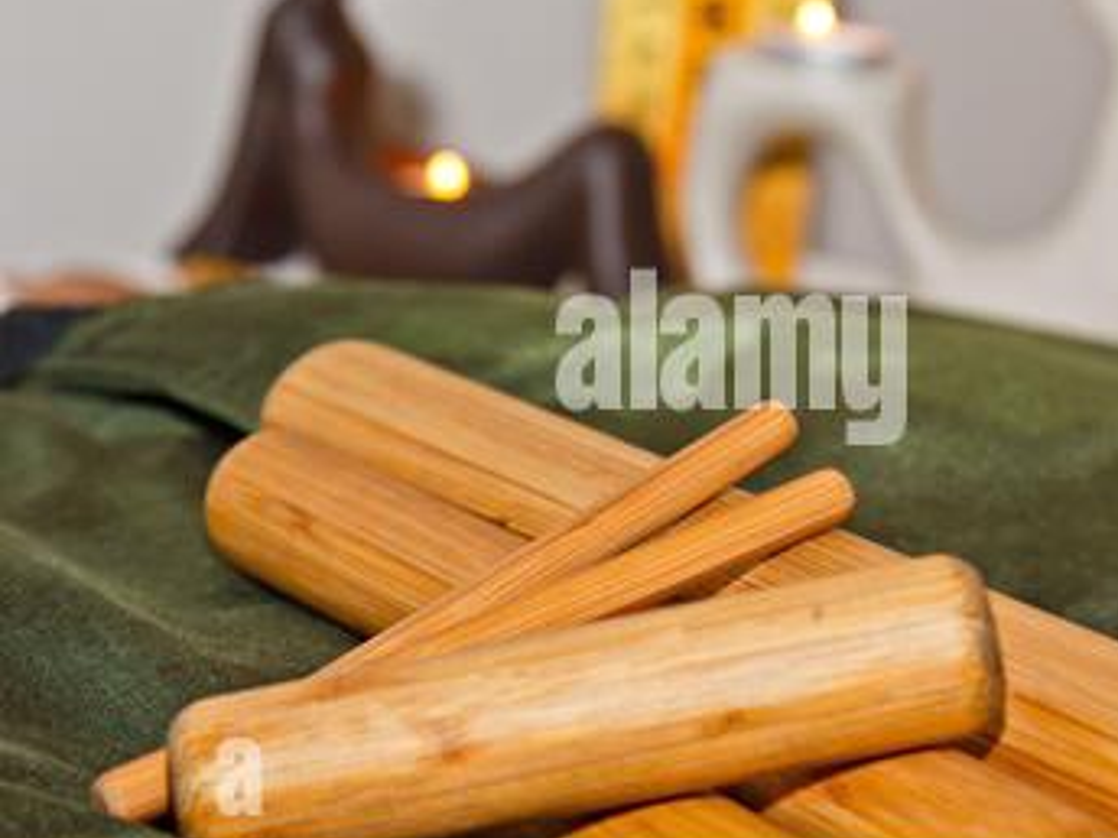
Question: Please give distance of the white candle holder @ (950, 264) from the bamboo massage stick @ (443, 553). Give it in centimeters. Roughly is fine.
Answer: I get 62 centimeters.

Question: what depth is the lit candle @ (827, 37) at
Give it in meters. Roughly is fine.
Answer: Maybe 1.38 meters.

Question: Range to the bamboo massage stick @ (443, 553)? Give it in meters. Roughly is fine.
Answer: Somewhere near 0.74 meters.

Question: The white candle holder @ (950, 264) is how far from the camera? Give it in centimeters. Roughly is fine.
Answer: Roughly 134 centimeters from the viewpoint.

